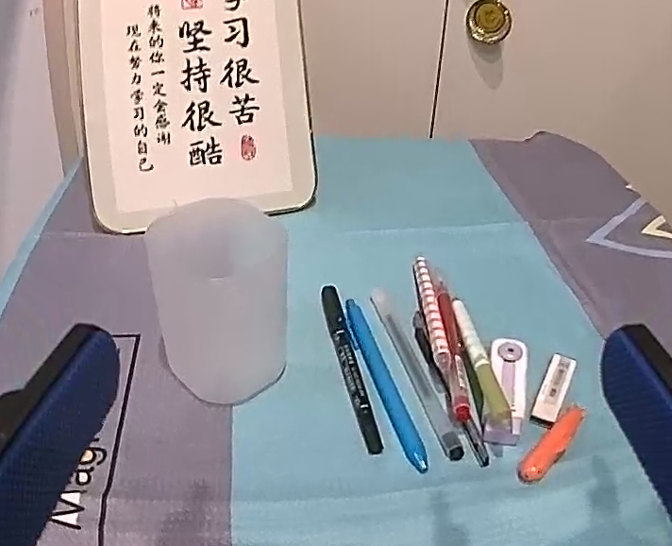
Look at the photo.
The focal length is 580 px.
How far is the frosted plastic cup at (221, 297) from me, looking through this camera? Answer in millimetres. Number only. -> 277
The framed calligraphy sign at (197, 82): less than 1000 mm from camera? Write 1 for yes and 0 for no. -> 1
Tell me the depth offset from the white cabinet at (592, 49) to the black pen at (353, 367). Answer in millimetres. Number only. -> -390
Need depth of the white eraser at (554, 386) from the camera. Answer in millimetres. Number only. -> 333
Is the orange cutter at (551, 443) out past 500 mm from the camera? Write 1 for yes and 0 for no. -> 0
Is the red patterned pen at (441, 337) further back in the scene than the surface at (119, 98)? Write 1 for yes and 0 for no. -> 0
